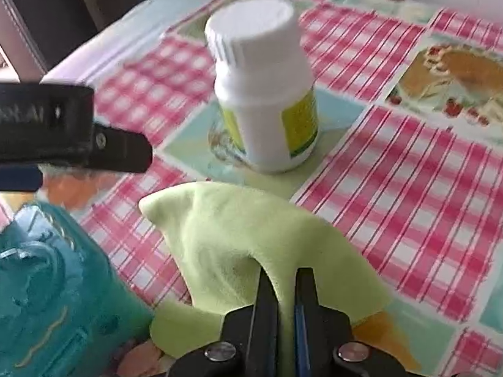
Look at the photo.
Operator: The white bottle and the green cloth: which is further from the camera?
Robot: The white bottle
Operator: Give your best guess for how wide the white bottle is. [centimeters]
Robot: 5.7 centimeters
Operator: Please determine how far apart the white bottle at (265, 79) and the green cloth at (204, 210) are. [centimeters]
Robot: 8.2 centimeters
